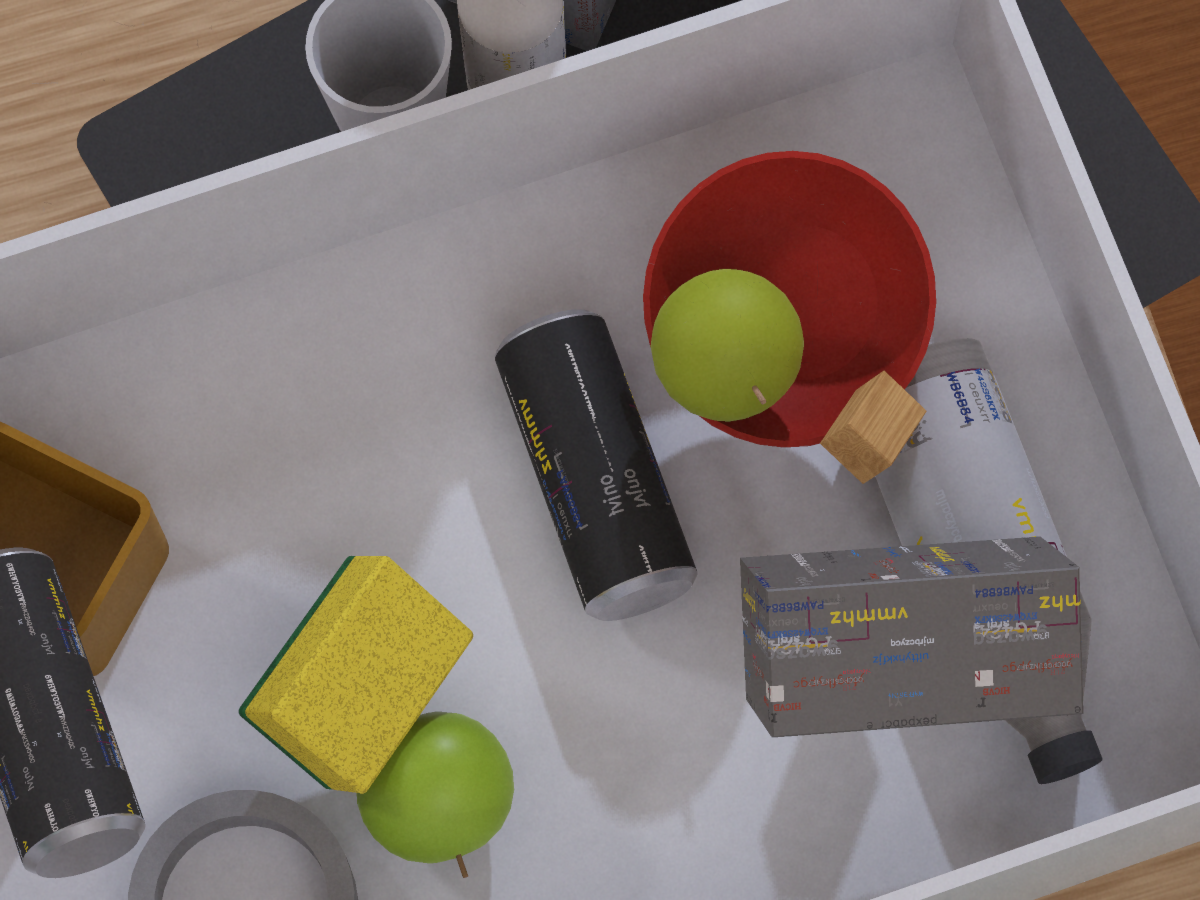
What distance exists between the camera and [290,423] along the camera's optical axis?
1.699 meters

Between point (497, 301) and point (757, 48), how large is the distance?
0.170 m

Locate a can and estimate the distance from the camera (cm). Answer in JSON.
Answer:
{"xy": [56, 732], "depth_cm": 152.9}

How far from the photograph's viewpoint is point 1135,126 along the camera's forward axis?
174.0 centimetres

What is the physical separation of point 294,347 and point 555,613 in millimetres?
176

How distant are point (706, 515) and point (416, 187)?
20.0 cm

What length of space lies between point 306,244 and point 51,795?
316 mm

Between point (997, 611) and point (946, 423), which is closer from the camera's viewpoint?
point (997, 611)

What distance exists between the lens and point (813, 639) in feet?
4.973

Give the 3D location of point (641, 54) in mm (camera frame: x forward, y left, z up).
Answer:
(1631, -18, 174)

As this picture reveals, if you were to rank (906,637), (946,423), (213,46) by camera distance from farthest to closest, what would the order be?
1. (213,46)
2. (946,423)
3. (906,637)

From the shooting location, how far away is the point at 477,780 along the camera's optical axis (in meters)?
1.587

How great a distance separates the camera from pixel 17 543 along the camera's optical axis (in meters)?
1.681

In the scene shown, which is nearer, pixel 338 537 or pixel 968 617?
pixel 968 617

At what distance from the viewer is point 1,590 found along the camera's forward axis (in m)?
1.554

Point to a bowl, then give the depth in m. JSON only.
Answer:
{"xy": [821, 268], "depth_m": 1.653}

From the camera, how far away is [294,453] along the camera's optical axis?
1.695m

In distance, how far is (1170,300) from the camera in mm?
2603

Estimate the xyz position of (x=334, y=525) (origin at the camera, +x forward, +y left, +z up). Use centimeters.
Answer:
(168.5, 12.1, -3.4)
